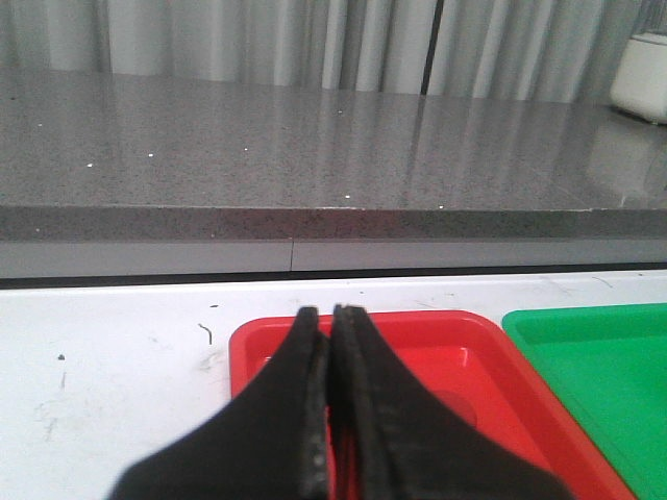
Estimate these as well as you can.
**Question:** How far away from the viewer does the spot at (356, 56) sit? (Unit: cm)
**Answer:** Approximately 118.0cm.

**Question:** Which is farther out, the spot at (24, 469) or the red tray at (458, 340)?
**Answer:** The red tray at (458, 340).

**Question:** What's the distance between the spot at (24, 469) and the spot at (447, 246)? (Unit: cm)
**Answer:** Approximately 47.4cm.

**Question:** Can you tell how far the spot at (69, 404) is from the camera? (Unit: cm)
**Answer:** Approximately 41.1cm.

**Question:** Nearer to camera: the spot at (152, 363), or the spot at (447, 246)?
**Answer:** The spot at (152, 363).

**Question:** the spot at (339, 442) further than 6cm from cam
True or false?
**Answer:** True.

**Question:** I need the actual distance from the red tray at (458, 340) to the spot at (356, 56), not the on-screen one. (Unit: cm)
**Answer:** Approximately 83.9cm.

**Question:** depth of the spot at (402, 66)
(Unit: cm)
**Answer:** Approximately 119.1cm.

